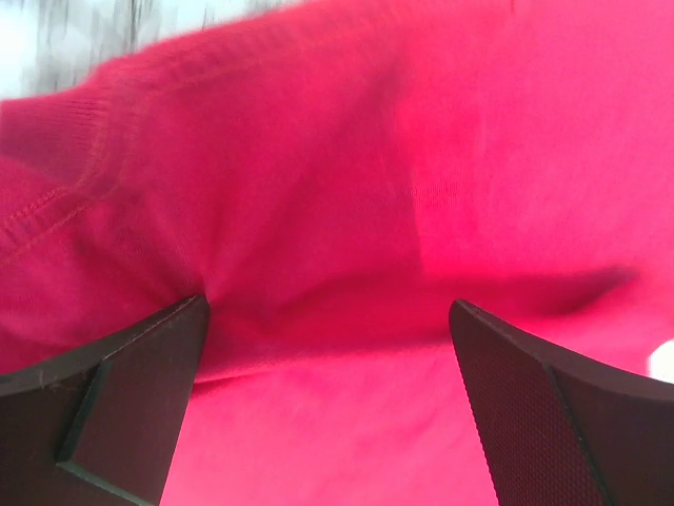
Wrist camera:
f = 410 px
Q: Would you say the surface at column 626, row 376 or the surface at column 353, row 326 is farther from the camera? Answer in a sentence.
A: The surface at column 353, row 326 sits farther back.
Q: What distance separates the surface at column 493, row 20 from the camera? Answer in a sentence.
A: I'd say 13.4 cm.
Q: How much more remote from the camera is the surface at column 224, row 224 than the surface at column 611, row 451? Answer in a sentence.
A: The gap is 7.6 cm.
Q: From this vantage point, how far off is the surface at column 595, row 373? Tell me briefly.
A: About 8.0 cm.
